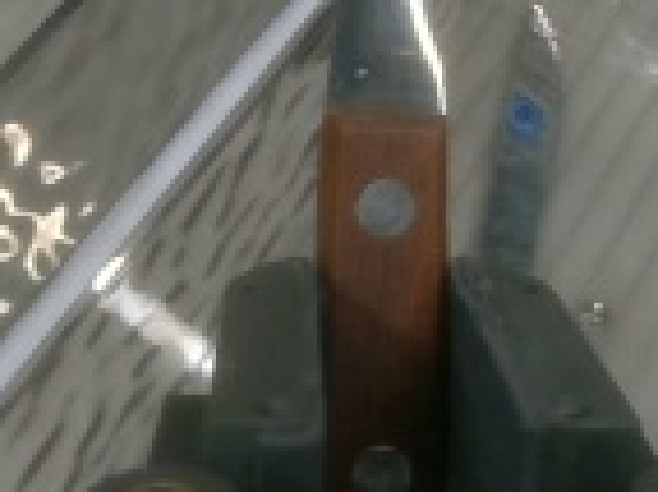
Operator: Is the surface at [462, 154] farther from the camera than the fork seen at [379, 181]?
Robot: yep
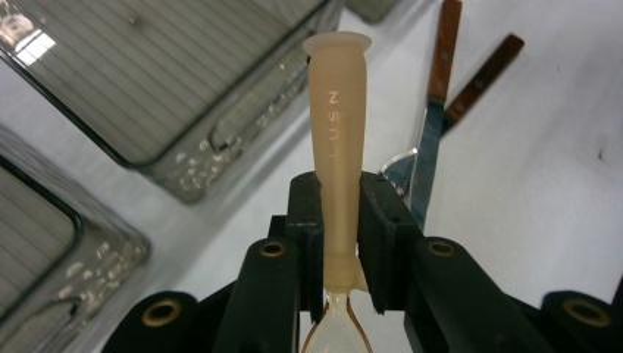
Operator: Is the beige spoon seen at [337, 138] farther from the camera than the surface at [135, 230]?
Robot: nope
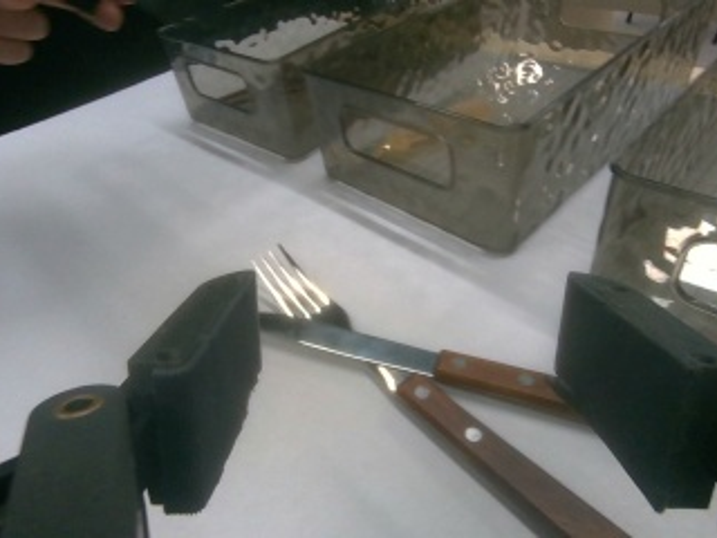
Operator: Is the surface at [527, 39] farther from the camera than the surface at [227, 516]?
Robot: yep
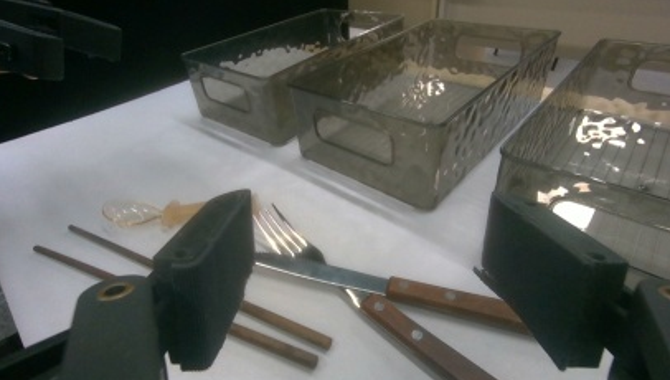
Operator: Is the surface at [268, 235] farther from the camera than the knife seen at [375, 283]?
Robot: yep
